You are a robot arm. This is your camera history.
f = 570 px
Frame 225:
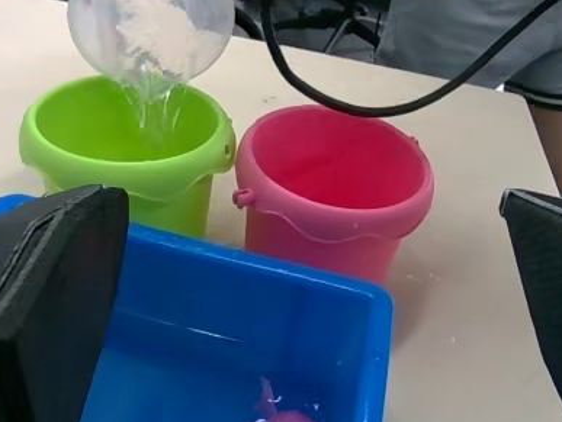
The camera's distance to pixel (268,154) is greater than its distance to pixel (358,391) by eleven centimetres.
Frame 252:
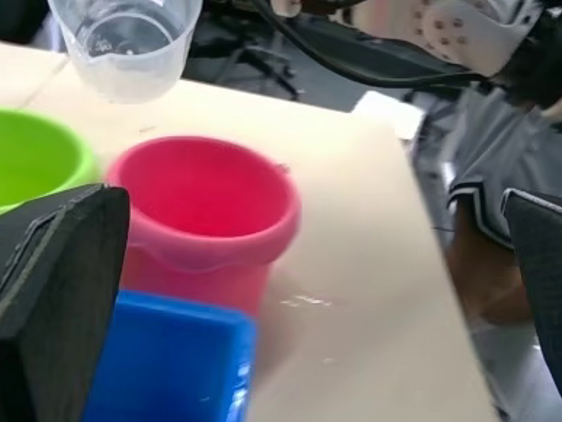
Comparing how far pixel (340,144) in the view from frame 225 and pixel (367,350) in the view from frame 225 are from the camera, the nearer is pixel (367,350) in the view from frame 225.
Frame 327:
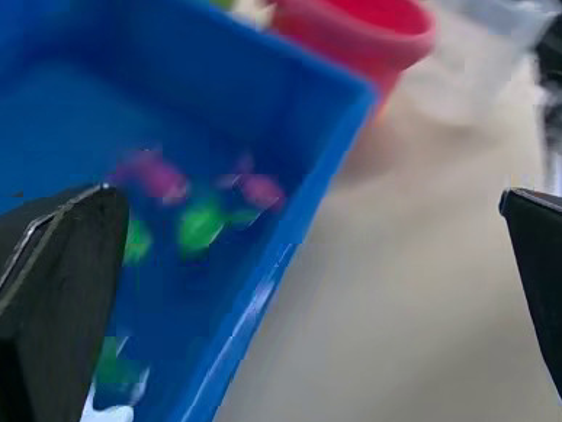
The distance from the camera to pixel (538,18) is forty-six centimetres.
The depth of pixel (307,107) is thirty-two centimetres.
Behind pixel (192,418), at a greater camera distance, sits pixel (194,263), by ten centimetres.
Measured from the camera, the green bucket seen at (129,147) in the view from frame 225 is thirty-seven centimetres away.
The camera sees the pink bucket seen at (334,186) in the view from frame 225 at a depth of thirty-seven centimetres.
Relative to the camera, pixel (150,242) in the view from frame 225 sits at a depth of twenty-seven centimetres.
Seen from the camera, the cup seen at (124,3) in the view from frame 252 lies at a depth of thirty-seven centimetres.
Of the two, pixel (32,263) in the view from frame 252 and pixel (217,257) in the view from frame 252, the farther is pixel (217,257) in the view from frame 252.
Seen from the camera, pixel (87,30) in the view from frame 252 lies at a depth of thirty-seven centimetres.
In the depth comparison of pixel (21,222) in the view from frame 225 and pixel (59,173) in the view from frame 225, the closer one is pixel (21,222) in the view from frame 225.
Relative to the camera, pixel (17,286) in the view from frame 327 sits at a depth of six centimetres.
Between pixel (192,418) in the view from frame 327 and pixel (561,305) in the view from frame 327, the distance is ten centimetres.
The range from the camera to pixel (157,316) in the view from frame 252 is twenty-six centimetres.
